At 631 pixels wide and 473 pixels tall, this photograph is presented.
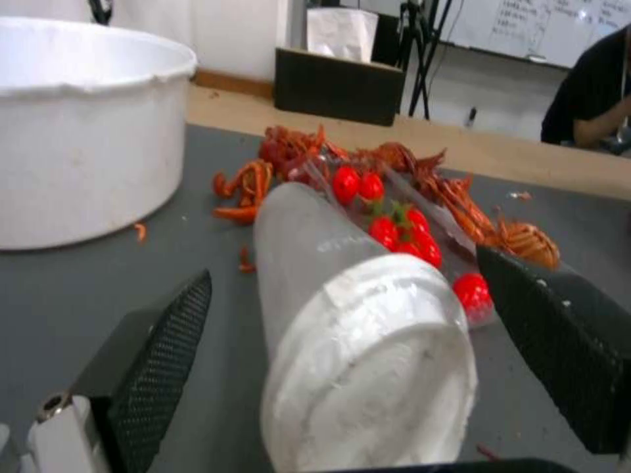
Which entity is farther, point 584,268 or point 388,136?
point 388,136

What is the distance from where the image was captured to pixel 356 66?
55.3 centimetres

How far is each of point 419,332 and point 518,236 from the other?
0.230 metres

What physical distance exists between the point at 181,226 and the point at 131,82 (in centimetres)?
10.0

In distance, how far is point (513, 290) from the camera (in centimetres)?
9.6

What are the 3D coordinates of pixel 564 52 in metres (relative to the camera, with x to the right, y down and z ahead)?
(1.841, -1.035, 2.316)

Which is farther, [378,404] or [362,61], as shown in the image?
[362,61]

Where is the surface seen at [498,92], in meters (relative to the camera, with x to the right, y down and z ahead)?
(1.536, -0.924, 2.630)

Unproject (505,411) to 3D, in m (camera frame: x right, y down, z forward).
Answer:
(0.112, 0.076, 0.185)

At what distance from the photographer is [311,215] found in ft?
0.597

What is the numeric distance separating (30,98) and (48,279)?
9.0 centimetres

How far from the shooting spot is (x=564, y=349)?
0.077m

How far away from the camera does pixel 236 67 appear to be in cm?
63.9

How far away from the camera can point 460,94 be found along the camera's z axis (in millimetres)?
2655

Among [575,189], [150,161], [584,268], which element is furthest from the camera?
[575,189]

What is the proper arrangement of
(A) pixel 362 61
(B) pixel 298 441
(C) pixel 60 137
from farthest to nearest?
(A) pixel 362 61
(C) pixel 60 137
(B) pixel 298 441

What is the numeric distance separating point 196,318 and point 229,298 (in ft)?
0.387

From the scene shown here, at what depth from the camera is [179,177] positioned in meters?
0.292

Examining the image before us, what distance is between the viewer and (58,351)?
17.8 centimetres

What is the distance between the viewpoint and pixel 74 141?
20.1cm

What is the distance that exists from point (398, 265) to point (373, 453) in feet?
0.170

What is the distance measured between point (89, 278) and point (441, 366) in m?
0.229
